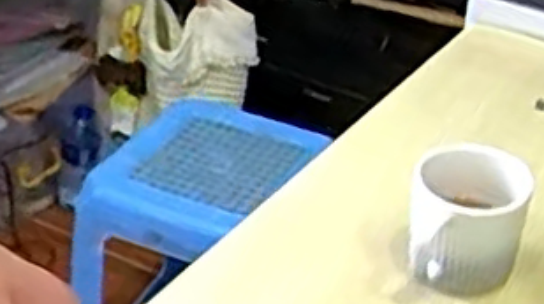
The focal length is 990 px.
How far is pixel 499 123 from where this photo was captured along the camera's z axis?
89.0cm

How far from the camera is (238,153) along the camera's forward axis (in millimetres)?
1298

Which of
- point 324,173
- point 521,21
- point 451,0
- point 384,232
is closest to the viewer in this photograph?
point 384,232

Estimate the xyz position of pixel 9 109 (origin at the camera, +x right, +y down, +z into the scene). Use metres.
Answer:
(-0.409, -0.066, 1.580)

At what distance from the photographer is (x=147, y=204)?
117.9cm

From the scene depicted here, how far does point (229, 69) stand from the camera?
5.059 feet

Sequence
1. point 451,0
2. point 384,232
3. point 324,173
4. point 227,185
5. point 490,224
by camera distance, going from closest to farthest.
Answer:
point 490,224 < point 384,232 < point 324,173 < point 227,185 < point 451,0

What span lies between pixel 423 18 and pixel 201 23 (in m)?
0.341

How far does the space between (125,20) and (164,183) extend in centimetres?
41.1

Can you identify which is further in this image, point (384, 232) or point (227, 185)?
point (227, 185)

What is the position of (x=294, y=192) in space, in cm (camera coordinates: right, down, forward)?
(1.9, 3.3, 81.4)

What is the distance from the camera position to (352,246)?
74.2cm

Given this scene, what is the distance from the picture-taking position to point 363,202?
0.780 meters

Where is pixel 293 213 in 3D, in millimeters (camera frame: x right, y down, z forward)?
(17, 49, 793)

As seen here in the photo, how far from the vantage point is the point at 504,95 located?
0.910 meters

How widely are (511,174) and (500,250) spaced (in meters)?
0.052

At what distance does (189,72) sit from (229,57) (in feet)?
0.223

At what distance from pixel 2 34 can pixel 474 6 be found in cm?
79.3

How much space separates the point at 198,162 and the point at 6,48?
451 mm

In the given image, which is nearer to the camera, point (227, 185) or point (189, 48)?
point (227, 185)

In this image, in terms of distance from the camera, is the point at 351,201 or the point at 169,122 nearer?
the point at 351,201

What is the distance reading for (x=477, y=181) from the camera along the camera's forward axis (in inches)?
26.11

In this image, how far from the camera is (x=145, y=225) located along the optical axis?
46.03 inches
